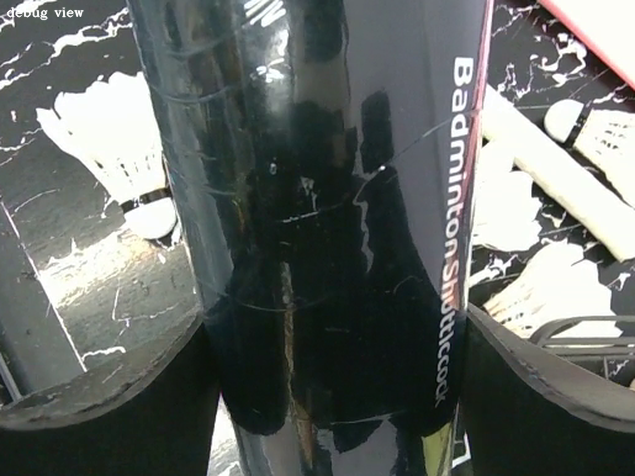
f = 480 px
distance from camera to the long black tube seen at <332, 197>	8.3 cm.
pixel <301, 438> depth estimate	11.0 cm.
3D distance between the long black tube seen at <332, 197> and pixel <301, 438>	6.0 cm.
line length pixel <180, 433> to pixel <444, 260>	6.4 cm.
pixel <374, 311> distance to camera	9.4 cm.
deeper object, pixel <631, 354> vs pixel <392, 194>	Pixel <631, 354>.
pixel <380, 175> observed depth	8.3 cm.
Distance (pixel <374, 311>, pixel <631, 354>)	27.4 cm.
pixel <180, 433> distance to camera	9.7 cm.
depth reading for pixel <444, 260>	9.7 cm.
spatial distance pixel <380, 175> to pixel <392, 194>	0.4 cm.
